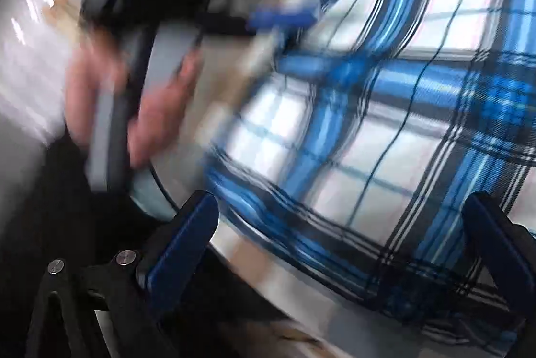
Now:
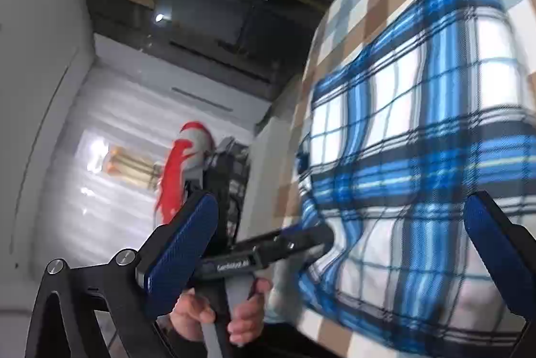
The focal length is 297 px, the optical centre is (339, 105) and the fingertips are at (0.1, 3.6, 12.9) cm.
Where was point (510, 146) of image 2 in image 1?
out of view
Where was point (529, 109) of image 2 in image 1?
out of view
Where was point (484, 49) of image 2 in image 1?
out of view
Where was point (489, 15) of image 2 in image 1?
out of view
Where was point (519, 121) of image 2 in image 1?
out of view
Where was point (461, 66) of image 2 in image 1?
out of view
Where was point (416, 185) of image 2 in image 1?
[467, 102]
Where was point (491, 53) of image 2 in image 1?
out of view
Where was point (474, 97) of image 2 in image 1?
out of view
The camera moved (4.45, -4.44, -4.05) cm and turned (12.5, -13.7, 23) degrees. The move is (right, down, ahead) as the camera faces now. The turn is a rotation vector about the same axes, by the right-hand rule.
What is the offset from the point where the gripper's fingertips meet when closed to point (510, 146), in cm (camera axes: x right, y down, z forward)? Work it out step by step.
Match in image 1: out of view, so can't triangulate
Depth ≈ 11.9 cm
Right of the camera ≈ 7.9 cm
Down from the camera ≈ 1.9 cm
From the fingertips = (right, down, depth) - fingertips = (7.9, 1.9, 11.9) - (0.1, 3.6, 12.9) = (7.8, -1.7, -1.0) cm
Is that point where the fingertips would close? no
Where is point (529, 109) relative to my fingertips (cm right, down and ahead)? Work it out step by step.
Match in image 1: out of view, so can't triangulate
Depth ≈ 12.6 cm
Right of the camera ≈ 9.5 cm
Down from the camera ≈ 0.2 cm
From the fingertips = (right, down, depth) - fingertips = (9.5, 0.2, 12.6) - (0.1, 3.6, 12.9) = (9.4, -3.4, -0.3) cm
Is that point where the fingertips would close? no
